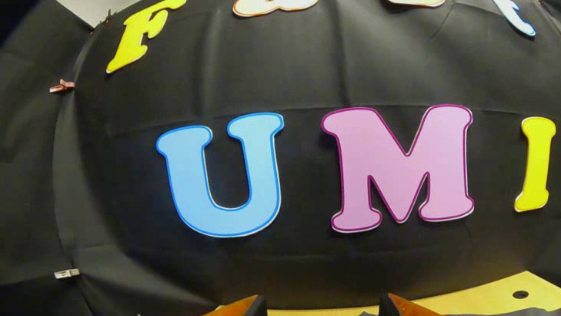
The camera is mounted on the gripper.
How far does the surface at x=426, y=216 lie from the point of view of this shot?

48.5 cm.

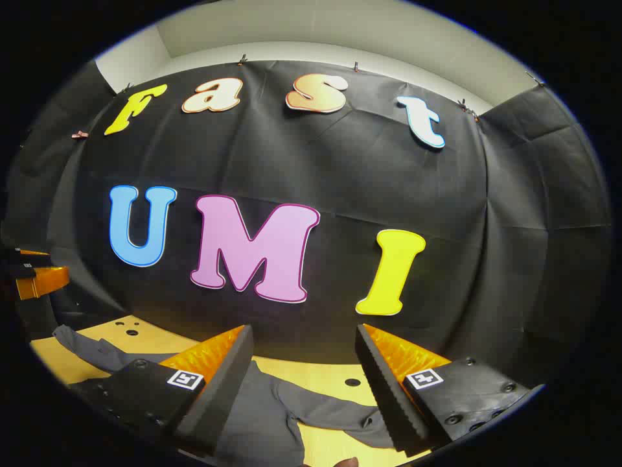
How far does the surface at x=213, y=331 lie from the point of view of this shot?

57.4 cm.

